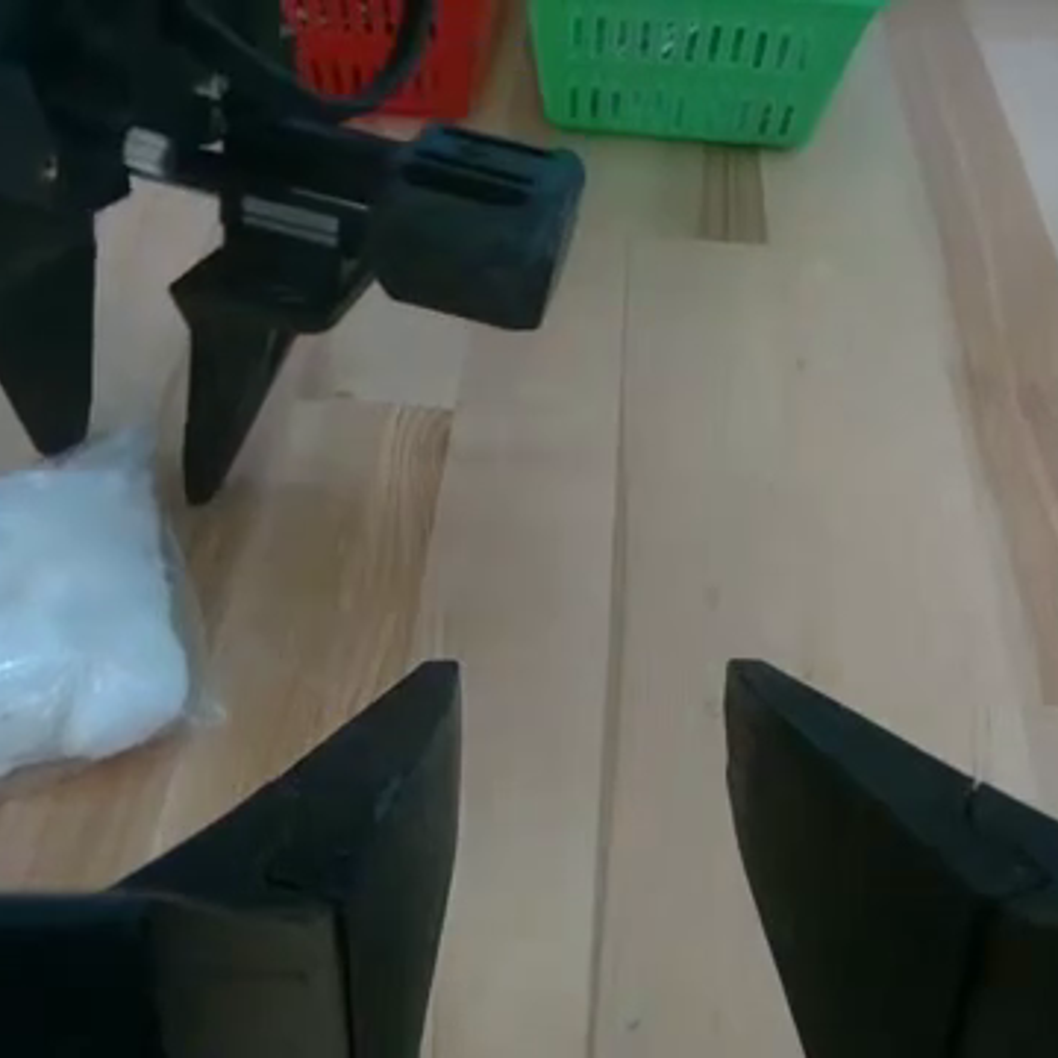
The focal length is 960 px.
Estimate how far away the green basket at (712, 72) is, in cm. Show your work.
True span ≈ 9.5 cm
Edge pixels: (539, 73), (841, 73)
Span in the image = 841 - 539 = 302 px
Distance from the camera = focal length * true span / span in the image = 960 * 9.5 / 302 = 30.2 cm
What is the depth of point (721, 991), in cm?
17.2
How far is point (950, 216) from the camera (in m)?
0.307
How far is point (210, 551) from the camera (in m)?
0.228
